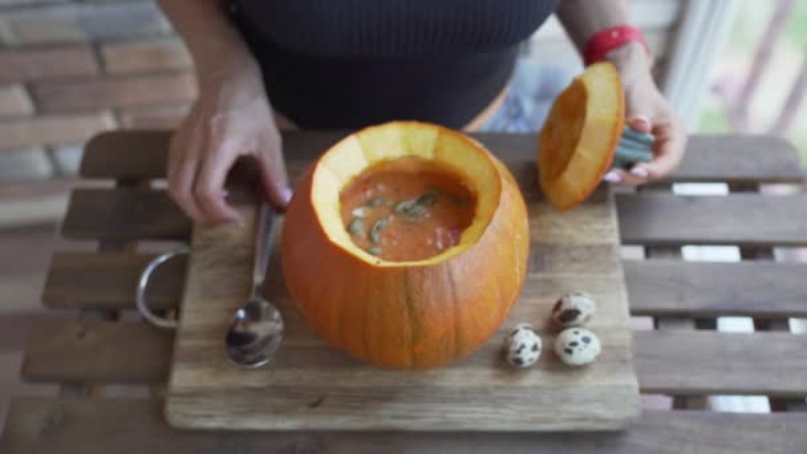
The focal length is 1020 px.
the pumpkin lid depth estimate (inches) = 33.6
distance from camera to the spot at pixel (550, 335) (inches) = 33.9
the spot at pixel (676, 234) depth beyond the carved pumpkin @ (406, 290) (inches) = 7.5
